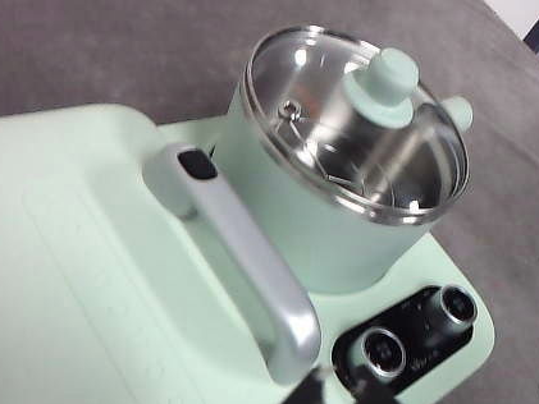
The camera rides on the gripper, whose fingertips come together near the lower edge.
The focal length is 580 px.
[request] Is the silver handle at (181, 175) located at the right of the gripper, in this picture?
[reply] No.
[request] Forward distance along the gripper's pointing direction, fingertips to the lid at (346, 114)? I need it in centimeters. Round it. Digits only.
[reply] 25
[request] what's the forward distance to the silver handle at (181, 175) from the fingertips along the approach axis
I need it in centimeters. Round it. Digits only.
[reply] 19
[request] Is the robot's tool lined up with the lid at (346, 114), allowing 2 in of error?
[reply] Yes.
